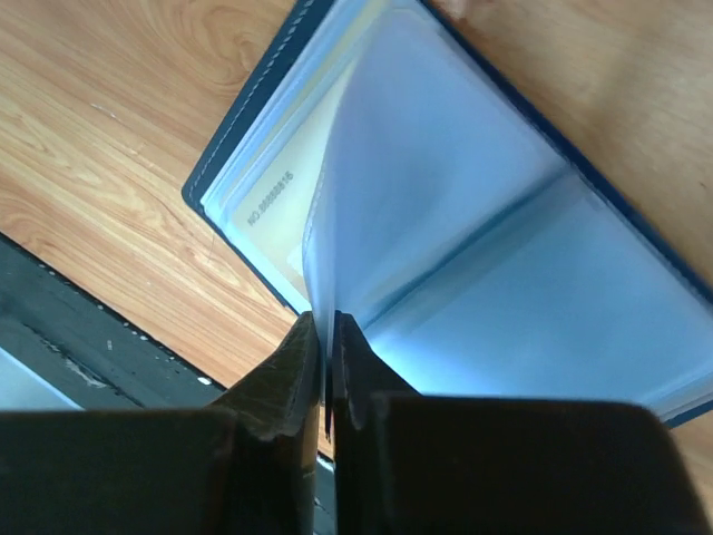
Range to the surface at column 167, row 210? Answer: The depth is 200 millimetres.
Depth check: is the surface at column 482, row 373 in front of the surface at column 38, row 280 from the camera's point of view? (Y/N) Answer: Y
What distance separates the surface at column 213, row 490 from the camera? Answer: Somewhere near 30 millimetres.
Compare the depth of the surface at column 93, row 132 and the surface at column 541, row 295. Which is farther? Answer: The surface at column 93, row 132 is the farther one.
